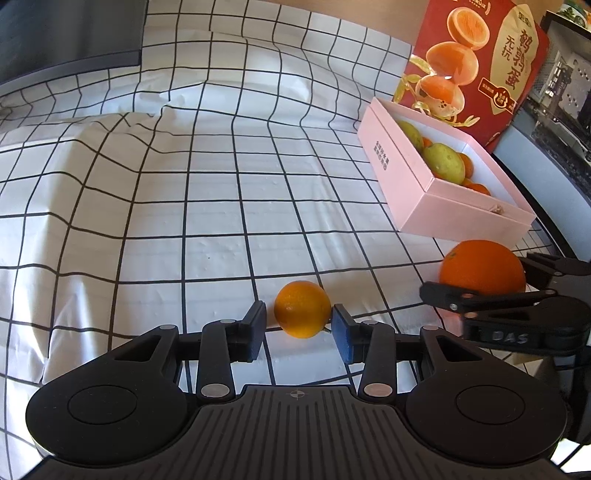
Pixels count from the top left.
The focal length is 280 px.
Would turning the camera to the right make the checked cloth at pixel (185, 192) drift toward the edge of the frame? Answer: yes
To keep a tool well away from the big orange at pixel (482, 267), on which side of the small orange at pixel (302, 309) should it wait, left or right in the image? Answer: left
Would denying that the big orange at pixel (482, 267) is to the left of the small orange at pixel (302, 309) be a mistake? Answer: no
